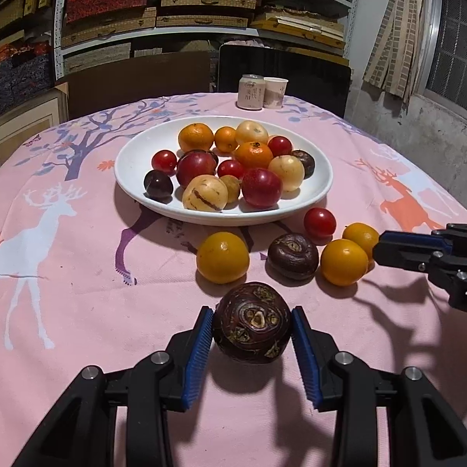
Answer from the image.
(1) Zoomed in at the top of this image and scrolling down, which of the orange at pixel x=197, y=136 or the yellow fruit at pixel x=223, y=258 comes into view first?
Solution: the orange
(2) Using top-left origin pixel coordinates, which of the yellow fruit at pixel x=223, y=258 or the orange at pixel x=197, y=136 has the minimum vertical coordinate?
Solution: the orange
